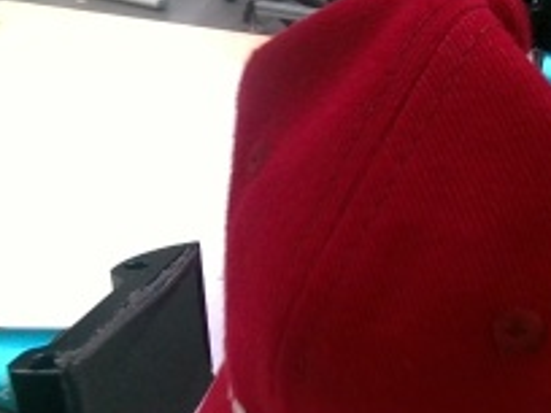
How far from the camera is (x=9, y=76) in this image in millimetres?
564

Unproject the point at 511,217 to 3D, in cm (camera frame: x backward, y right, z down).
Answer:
(-7.8, 3.3, 0.1)

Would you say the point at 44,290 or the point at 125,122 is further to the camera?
the point at 125,122

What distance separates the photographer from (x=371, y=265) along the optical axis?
82mm

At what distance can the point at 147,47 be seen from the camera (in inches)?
24.63

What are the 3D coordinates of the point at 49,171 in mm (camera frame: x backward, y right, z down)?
(-456, -156, -24)

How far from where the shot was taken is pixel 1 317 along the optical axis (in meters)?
0.348

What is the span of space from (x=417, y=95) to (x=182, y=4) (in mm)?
2630

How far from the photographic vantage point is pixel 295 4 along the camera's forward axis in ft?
8.410

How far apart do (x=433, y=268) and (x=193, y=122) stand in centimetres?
44.8

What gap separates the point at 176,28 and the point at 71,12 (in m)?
0.112

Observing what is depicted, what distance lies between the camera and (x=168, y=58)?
607 millimetres

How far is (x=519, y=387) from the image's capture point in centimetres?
7.8

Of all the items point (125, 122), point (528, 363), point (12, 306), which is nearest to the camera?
point (528, 363)

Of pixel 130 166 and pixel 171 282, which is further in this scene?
pixel 130 166

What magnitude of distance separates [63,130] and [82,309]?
0.633ft

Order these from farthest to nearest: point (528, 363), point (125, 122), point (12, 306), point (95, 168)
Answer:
point (125, 122), point (95, 168), point (12, 306), point (528, 363)

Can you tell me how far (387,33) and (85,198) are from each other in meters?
0.375

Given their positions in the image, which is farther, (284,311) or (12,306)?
(12,306)

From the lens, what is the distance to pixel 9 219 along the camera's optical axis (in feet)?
1.353

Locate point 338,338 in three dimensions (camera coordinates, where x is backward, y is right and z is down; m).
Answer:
(-0.083, 0.009, 0.019)

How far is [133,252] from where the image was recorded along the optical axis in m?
0.390

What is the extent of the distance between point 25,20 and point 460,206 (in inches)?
26.28
